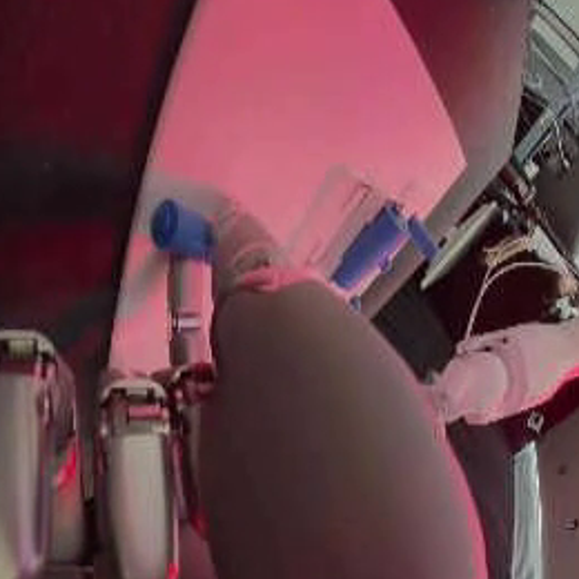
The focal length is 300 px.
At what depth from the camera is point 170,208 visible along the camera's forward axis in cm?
10.0

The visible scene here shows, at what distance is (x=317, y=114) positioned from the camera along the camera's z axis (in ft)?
0.409

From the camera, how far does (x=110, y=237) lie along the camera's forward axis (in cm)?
9.5

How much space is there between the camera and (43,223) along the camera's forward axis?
0.233ft

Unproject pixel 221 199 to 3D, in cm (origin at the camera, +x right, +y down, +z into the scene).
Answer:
(-2.8, -3.1, 12.1)

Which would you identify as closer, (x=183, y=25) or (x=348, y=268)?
(x=183, y=25)

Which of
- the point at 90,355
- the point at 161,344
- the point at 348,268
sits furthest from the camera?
the point at 348,268

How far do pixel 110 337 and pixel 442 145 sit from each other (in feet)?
0.924

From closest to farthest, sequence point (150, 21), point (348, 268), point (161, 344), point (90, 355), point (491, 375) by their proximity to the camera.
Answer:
point (150, 21) → point (90, 355) → point (161, 344) → point (348, 268) → point (491, 375)

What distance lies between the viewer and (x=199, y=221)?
11.5cm

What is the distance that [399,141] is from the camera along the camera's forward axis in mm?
189

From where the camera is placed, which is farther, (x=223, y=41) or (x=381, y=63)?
(x=381, y=63)

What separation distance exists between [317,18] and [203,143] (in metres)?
0.054

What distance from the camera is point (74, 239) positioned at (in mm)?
84

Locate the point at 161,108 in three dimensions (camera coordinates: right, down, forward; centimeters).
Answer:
(-3.7, -4.5, 7.9)

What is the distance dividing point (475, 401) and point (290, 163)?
0.411m

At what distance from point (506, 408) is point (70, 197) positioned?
0.550 m

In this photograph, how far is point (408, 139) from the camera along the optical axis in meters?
0.195

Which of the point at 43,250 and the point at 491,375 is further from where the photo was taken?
the point at 491,375

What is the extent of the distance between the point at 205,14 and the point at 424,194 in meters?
0.293

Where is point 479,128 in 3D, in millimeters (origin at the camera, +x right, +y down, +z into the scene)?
(217, -150, 291)

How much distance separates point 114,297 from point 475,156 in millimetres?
439

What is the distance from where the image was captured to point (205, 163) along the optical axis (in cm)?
10.3
